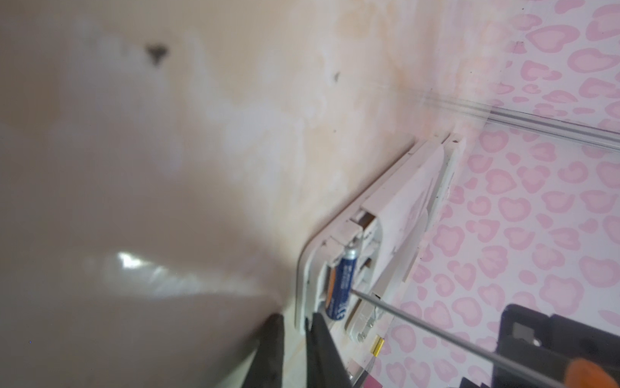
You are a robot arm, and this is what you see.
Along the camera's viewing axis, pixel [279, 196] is 68 millimetres out.
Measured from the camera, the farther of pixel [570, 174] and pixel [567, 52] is pixel [570, 174].
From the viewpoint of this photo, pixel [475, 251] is 787 millimetres away.
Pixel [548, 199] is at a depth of 738 millimetres.
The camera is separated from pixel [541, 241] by 731 millimetres.
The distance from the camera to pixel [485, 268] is 771 millimetres.
